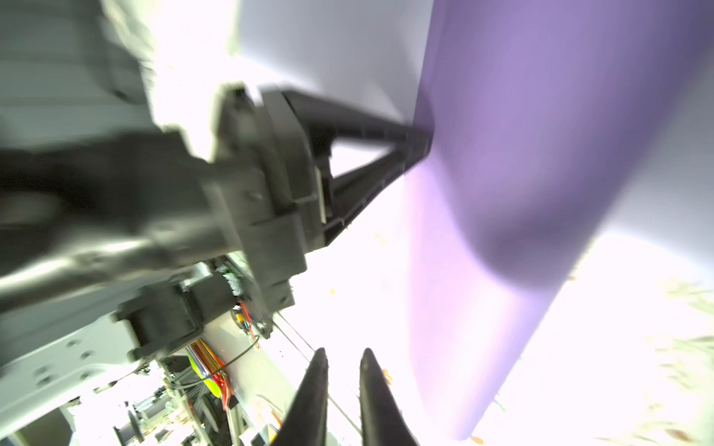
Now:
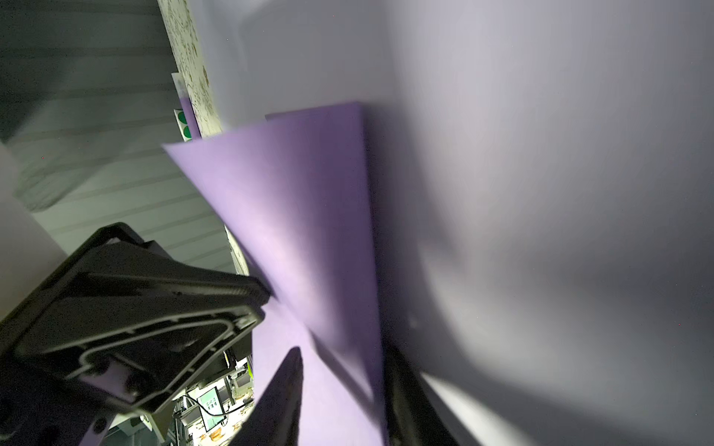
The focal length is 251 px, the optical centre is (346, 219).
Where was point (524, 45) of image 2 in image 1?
out of view
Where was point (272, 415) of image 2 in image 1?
on the gripper
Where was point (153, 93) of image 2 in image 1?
out of view
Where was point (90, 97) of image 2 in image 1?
out of view
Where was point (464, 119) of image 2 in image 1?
out of view
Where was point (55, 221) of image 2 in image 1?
out of view
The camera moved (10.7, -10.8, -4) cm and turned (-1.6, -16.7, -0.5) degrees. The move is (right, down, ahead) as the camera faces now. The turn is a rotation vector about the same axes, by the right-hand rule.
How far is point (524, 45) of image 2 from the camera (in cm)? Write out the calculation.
Same point in image 1: out of view, so can't triangulate
Depth by eye ≈ 3.4 cm
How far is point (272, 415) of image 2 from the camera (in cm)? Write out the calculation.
Same point in image 1: it moves with the camera, so can't triangulate
Depth by eye ≈ 6.4 cm
